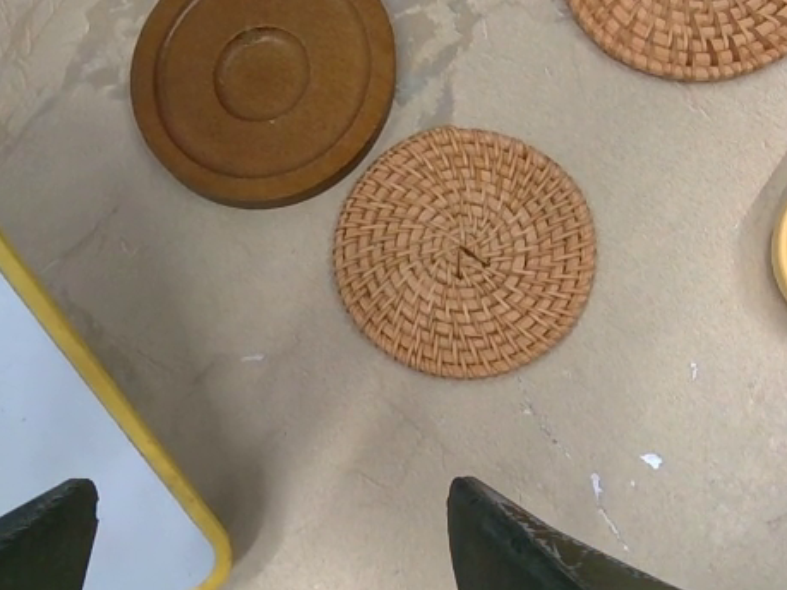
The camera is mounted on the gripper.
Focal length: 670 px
**How far off are the gripper fingertips from the brown wooden coaster seen at 261,67?**
0.200 meters

**The woven coaster seen at 463,256 is to the right of the end effector, true?**
Yes

**Given the gripper's current pointing direction, how far ahead of the fingertips is the woven coaster seen at 463,256?**
0.127 meters

